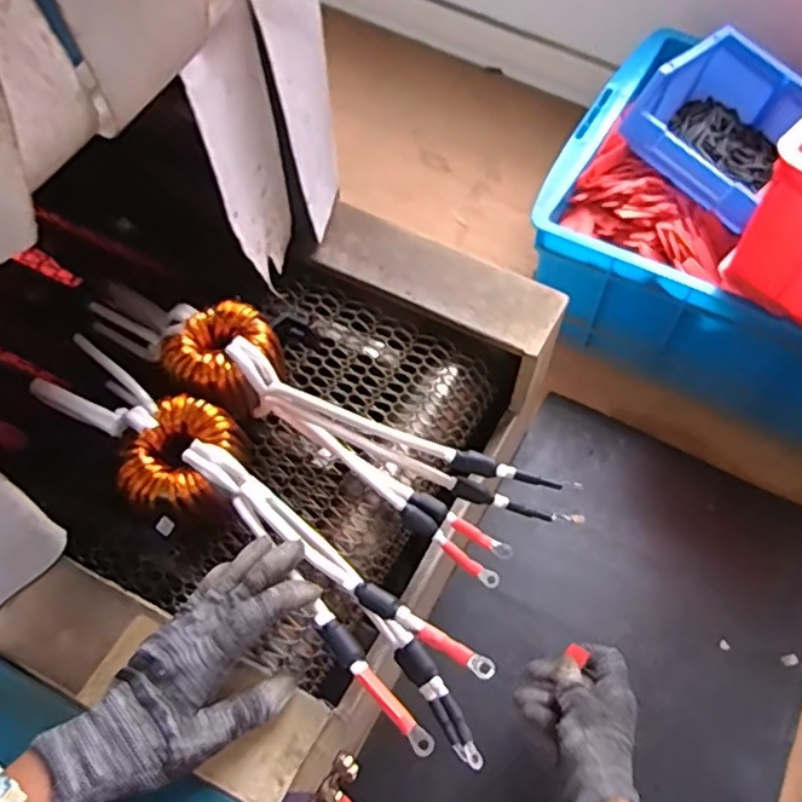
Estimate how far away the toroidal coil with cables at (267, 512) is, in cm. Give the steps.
Edge pixels: (38, 381), (479, 771)
Real size ≈ 39.7 cm
Size in the image = sqrt((479 - 38)^2 + (771 - 381)^2) = 589 px
Focal length ≈ 670 px
Distance from the camera = focal length * real size / size in the image = 670 * 39.7 / 589 = 45.2 cm
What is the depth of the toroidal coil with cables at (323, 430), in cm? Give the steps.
Edge pixels: (108, 284), (509, 549)
Real size ≈ 36.4 cm
Size in the image = sqrt((509 - 108)^2 + (549 - 284)^2) = 481 px
Distance from the camera = focal length * real size / size in the image = 670 * 36.4 / 481 = 50.7 cm
